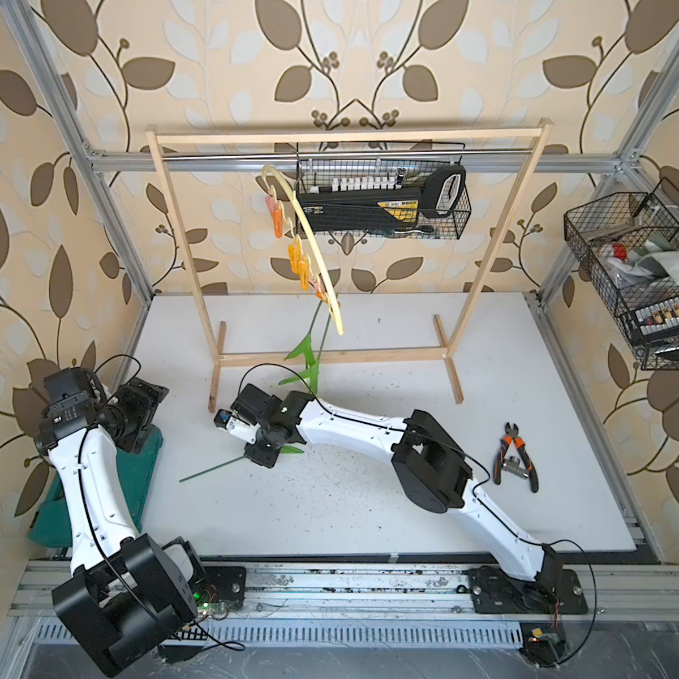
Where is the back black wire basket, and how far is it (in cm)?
(379, 190), 85.1 cm
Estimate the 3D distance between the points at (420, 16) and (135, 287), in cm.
95.9
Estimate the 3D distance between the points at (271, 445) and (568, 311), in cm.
92.1
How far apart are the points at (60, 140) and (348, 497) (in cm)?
96.5
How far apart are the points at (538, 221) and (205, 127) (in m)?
0.84
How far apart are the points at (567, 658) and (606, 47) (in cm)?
108.4
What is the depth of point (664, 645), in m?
0.70
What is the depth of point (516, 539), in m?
0.63
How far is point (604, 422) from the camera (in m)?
1.02
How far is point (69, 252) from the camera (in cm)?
90.4
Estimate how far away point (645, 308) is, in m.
0.73
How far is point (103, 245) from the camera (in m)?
1.07
